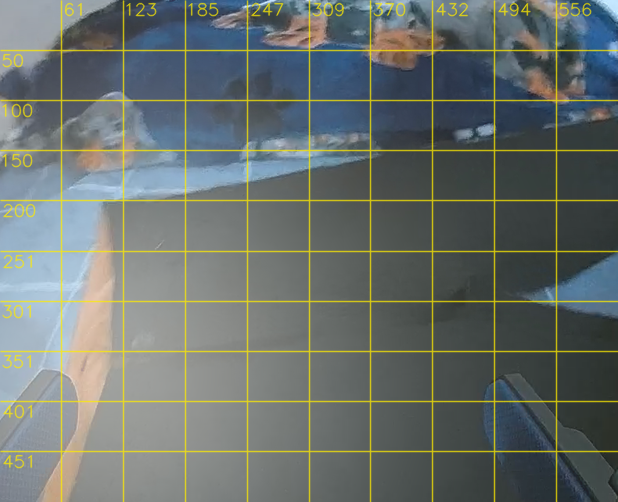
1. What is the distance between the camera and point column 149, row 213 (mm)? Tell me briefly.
It's 391 millimetres away.
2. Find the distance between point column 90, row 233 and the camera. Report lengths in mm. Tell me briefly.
It's about 403 millimetres away.
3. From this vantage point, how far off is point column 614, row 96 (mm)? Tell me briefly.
That's 507 millimetres.
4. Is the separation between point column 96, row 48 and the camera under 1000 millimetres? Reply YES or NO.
YES.
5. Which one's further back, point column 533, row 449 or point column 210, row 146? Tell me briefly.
The farther one is point column 210, row 146.
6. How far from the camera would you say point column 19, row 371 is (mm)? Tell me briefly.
Around 278 millimetres.
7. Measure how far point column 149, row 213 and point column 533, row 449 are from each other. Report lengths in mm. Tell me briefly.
~364 millimetres
